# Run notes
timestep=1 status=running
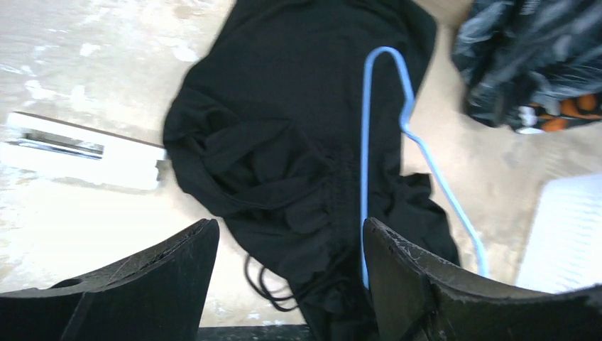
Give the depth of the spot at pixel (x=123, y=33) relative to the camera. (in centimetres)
Around 25.1 cm
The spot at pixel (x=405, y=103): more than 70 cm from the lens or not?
No
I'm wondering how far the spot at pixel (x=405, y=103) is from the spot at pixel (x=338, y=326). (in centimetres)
Around 27.0 cm
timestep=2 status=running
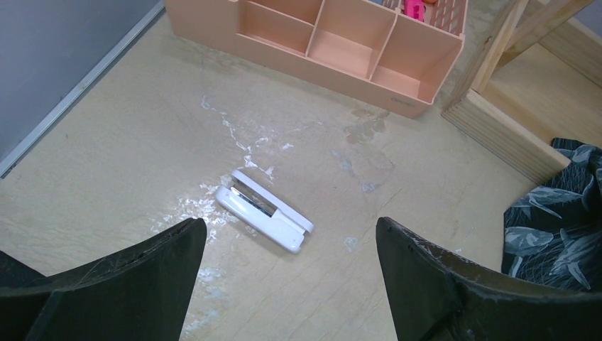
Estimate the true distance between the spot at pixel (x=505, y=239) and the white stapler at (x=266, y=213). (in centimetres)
Around 30.5 cm
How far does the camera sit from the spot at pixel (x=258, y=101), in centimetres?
Around 36.8 cm
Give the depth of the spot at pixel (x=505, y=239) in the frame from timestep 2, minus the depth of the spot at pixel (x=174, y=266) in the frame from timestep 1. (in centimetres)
28.6 cm
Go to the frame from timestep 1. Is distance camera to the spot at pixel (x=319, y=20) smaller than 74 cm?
Yes
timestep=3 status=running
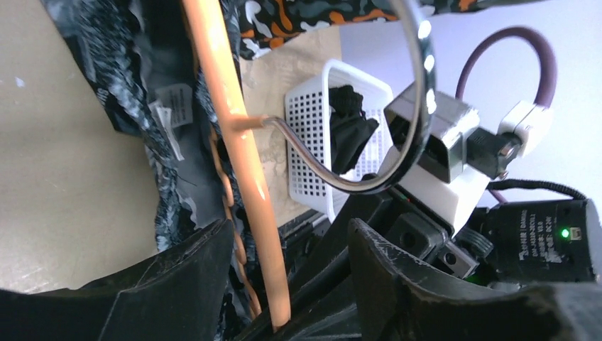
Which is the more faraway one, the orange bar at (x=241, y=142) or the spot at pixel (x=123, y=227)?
The spot at pixel (x=123, y=227)
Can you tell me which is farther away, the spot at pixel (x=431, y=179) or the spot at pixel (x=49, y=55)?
The spot at pixel (x=49, y=55)
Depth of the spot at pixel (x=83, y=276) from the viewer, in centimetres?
Around 27.7 cm
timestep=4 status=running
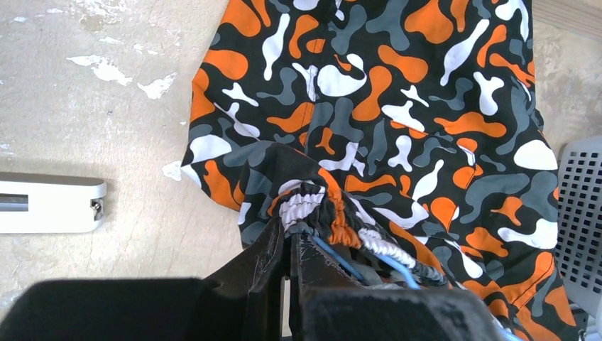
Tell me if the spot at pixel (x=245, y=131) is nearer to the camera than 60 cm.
Yes
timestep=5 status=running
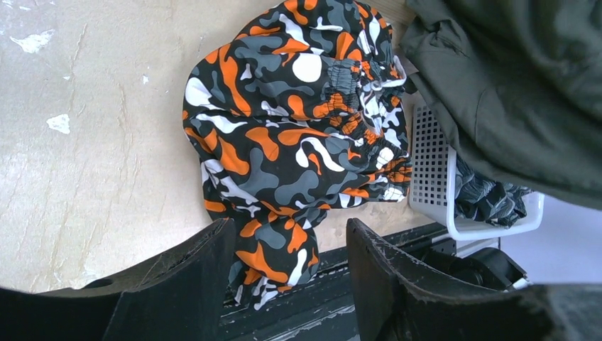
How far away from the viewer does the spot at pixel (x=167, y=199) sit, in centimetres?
Around 32.4 cm
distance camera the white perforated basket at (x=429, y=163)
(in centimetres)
Around 48.9 cm
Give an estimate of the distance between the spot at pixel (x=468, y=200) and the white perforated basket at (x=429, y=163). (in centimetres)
Around 8.1 cm
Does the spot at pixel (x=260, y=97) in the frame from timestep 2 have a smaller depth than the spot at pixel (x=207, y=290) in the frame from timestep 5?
No
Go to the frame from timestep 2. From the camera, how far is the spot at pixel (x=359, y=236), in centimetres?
Around 35.1 cm
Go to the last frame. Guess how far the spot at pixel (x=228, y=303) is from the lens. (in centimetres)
Around 36.5 cm
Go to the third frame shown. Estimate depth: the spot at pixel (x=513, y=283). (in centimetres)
Around 19.1 cm
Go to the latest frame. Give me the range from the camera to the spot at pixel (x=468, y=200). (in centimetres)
Around 44.8 cm
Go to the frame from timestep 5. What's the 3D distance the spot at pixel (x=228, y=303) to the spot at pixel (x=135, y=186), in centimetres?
Around 17.4 cm
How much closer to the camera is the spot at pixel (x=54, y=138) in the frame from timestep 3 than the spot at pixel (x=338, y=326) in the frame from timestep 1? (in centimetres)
9.0 cm
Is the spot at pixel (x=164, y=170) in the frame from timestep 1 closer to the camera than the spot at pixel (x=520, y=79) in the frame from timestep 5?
Yes
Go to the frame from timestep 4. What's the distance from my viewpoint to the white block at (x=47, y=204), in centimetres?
Around 21.5 cm
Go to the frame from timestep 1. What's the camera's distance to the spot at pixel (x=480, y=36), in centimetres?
Around 34.7 cm
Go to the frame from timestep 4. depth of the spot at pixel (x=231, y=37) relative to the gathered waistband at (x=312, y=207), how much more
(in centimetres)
Around 11.7 cm
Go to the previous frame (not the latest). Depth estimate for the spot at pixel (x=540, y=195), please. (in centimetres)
Around 28.8 cm
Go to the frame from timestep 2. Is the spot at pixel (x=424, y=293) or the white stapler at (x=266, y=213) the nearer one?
The spot at pixel (x=424, y=293)
